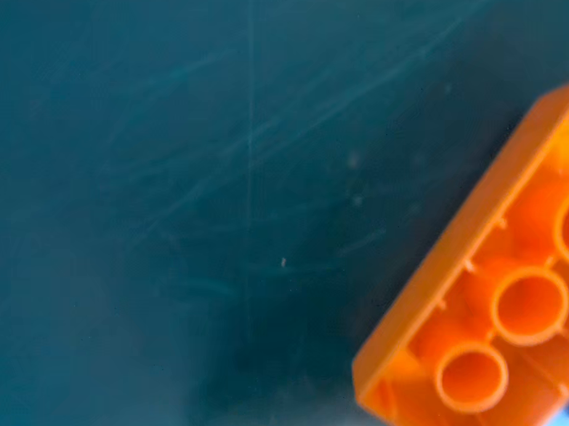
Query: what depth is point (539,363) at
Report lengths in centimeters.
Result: 7.6 cm.
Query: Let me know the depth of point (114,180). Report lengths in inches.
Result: 4.0 in.
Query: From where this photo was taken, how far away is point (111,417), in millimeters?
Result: 108 mm.
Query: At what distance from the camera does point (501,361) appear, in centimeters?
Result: 7.3 cm.
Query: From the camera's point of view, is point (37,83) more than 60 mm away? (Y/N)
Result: Y.
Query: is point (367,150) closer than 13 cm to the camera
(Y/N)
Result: Y.
